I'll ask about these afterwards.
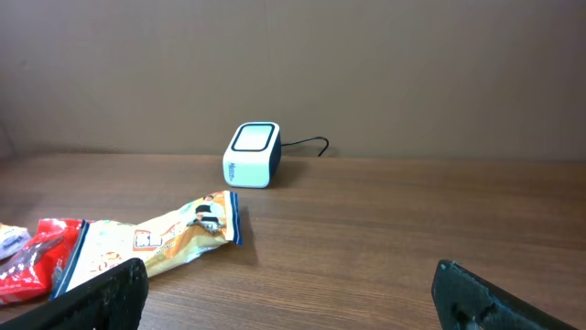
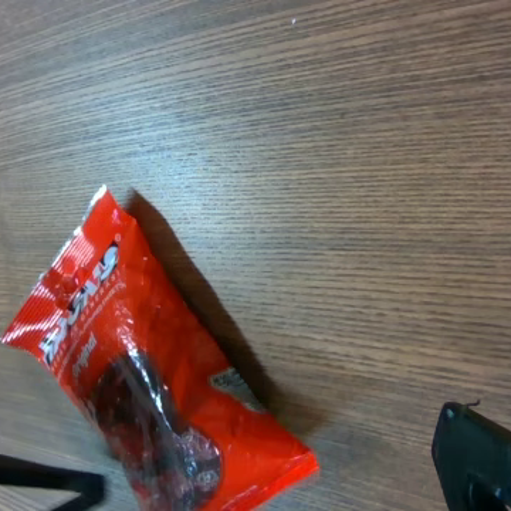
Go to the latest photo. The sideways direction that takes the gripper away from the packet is right.
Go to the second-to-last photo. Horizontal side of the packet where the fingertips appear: right
